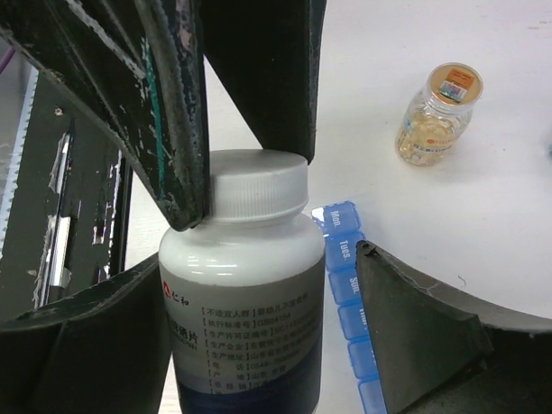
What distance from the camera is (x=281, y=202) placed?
86 millimetres

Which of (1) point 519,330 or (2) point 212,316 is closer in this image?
(1) point 519,330

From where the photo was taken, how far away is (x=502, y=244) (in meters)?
0.31

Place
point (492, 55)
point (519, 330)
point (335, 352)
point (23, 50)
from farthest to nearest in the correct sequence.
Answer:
point (492, 55) > point (335, 352) > point (23, 50) > point (519, 330)

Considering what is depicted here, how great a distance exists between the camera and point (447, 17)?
1.308 ft

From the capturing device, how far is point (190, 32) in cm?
6.4

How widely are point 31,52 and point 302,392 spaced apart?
0.369 ft

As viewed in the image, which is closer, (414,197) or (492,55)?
(414,197)

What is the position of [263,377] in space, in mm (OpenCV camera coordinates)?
(-3, 45, 93)

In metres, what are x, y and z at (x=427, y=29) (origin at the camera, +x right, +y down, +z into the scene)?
(0.172, -0.202, 0.396)

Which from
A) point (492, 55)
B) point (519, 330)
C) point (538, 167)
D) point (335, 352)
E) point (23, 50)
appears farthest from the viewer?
point (492, 55)

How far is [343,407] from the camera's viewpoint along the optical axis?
27.7 centimetres

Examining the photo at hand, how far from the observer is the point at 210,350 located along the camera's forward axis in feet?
0.30

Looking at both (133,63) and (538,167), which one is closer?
(133,63)

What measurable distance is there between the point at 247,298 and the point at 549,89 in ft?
1.37

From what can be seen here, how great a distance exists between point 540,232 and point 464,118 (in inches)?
5.19

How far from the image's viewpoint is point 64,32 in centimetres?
8.0

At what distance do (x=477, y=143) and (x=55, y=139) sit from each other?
0.45 metres

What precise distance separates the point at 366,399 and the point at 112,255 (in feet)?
0.85

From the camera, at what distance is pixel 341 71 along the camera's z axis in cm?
38.8

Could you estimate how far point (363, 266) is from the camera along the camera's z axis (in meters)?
0.14

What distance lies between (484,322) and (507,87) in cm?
38.5

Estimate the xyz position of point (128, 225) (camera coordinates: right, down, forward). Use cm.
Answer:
(-14.7, 1.8, 35.0)
